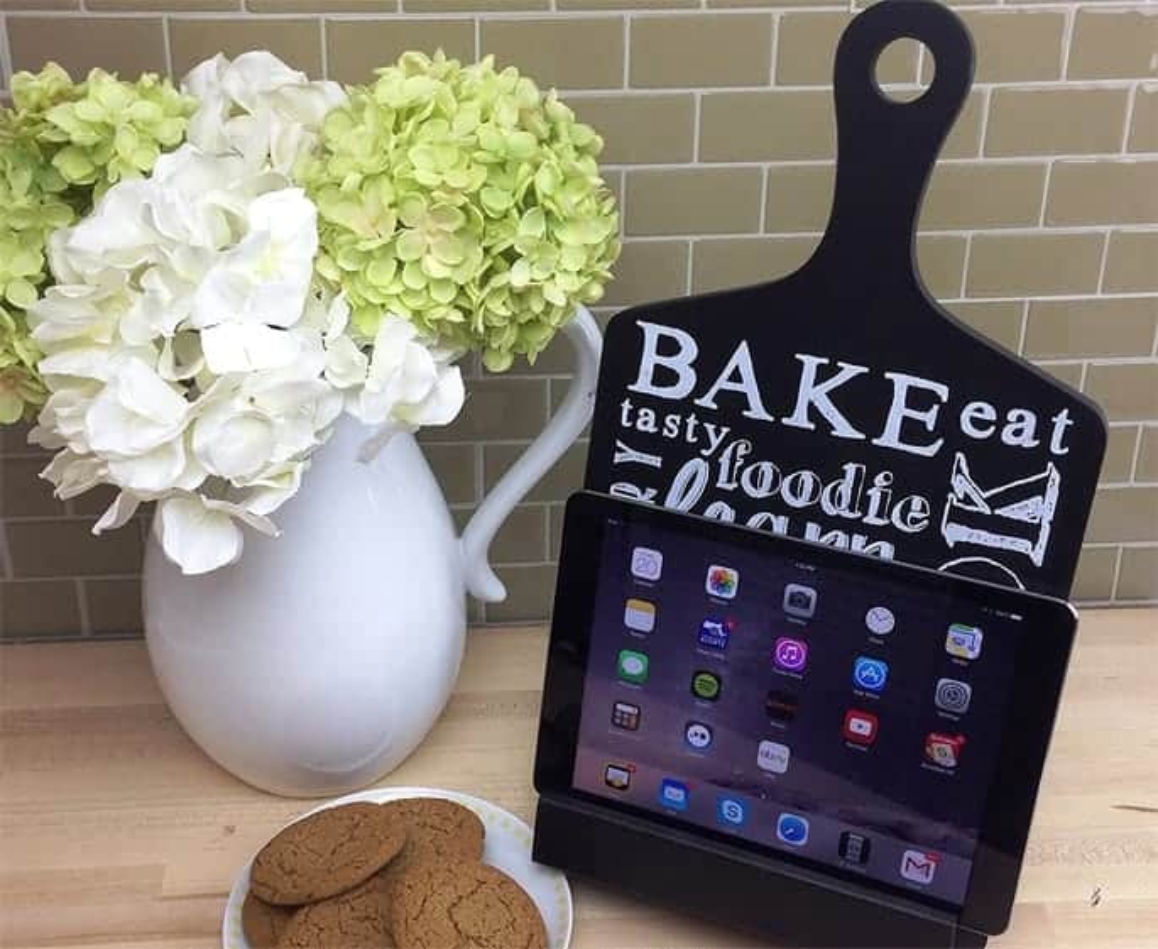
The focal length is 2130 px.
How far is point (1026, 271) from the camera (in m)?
1.302
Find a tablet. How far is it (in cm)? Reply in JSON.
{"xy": [800, 701], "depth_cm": 106.5}
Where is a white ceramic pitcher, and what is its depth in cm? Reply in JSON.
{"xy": [340, 609], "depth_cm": 112.1}
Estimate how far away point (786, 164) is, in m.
1.268
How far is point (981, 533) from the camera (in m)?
1.042
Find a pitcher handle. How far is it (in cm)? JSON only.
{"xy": [535, 459], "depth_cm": 118.3}
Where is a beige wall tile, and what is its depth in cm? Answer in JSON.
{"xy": [88, 44], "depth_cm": 121.6}
